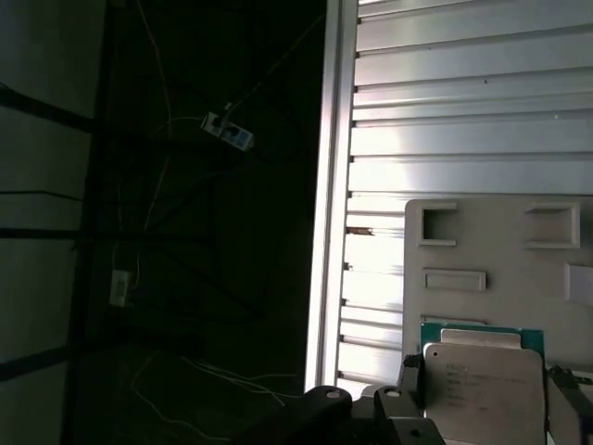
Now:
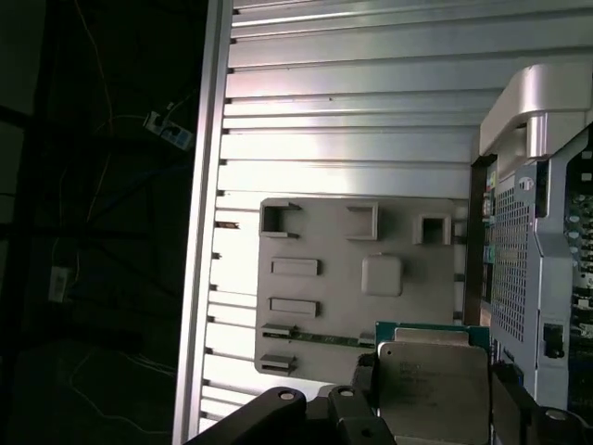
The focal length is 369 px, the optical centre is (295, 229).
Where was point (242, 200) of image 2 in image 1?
[376, 202]
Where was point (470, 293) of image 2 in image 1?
out of view
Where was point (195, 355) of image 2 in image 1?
[325, 379]
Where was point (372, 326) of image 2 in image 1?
[554, 350]
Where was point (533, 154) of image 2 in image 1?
out of view
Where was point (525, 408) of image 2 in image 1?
on the gripper
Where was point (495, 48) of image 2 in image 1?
out of view
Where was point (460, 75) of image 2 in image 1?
out of view
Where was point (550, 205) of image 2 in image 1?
out of view
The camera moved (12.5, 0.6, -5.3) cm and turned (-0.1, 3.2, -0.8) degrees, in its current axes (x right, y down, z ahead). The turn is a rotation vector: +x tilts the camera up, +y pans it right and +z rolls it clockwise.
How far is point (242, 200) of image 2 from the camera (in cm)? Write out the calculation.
Match in image 1: (376, 202)
Lens distortion: small
With the camera's turn undone = (376, 202) rotated by (0.1, -3.2, 0.8) degrees = (355, 203)
Disparity in x = 355 - 242 = 113 px
Pixels from centre = 355 - 295 = 60 px
Depth = (focal length * move right - pixels from centre * move ahead) / disparity = (369 * 12.5 - 60 * (-5.3)) / 113 = (4612.5 - (-318)) / 113 = 4930.5 / 113 = 43.6 cm
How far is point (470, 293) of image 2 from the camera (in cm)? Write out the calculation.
Match in image 1: out of view, so can't triangulate
Estimated depth ~ 34.6 cm
